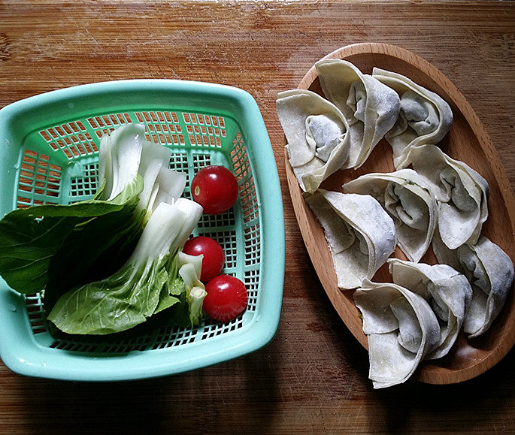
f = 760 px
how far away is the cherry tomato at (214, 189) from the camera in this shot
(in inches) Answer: ~18.1 inches
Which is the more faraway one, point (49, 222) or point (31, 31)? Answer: point (31, 31)
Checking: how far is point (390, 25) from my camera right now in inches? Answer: ~20.4 inches
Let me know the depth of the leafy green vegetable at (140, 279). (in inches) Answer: ~17.2 inches
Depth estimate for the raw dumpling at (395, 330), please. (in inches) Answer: ~18.8 inches
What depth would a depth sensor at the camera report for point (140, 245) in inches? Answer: ~17.5 inches
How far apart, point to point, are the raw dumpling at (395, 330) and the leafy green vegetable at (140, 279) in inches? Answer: ~6.5 inches
